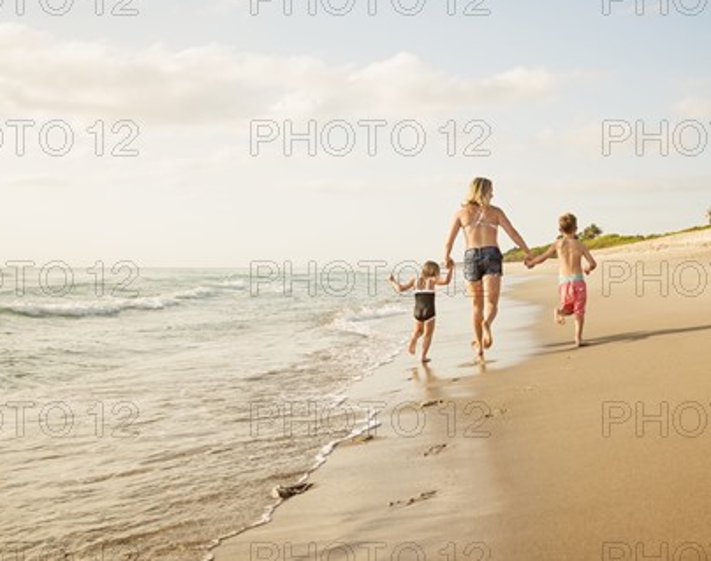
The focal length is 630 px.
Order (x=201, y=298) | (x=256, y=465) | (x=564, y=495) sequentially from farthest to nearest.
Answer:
(x=201, y=298)
(x=256, y=465)
(x=564, y=495)

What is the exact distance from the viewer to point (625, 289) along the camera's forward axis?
1810 centimetres

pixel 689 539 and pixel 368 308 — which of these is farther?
pixel 368 308

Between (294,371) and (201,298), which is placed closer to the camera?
(294,371)

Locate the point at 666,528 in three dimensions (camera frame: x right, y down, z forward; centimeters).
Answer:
(132, 105, 259)

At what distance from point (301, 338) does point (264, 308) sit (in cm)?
1172

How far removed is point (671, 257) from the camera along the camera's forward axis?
3548 cm

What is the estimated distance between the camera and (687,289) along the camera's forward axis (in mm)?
15313

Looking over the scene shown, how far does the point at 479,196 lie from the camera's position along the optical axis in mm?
8813

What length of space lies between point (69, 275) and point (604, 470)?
64653 mm

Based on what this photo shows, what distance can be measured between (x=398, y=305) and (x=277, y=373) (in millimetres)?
17209

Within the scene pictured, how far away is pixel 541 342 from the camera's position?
10.0 m

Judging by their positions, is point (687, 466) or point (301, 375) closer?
point (687, 466)

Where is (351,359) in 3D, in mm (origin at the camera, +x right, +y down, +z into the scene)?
(-50, 1351, 10908)

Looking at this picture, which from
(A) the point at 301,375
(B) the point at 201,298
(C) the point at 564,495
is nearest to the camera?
(C) the point at 564,495

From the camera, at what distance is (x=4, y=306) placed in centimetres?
2525

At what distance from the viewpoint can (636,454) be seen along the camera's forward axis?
3.66 meters

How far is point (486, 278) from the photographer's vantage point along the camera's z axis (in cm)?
870

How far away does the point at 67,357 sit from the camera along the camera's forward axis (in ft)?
43.0

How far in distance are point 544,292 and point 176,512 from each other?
20.9 m

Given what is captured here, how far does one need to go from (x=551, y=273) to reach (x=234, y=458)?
4252 cm

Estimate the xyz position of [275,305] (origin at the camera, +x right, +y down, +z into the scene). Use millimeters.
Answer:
(-3429, 1061, 28143)

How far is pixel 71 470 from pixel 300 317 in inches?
630
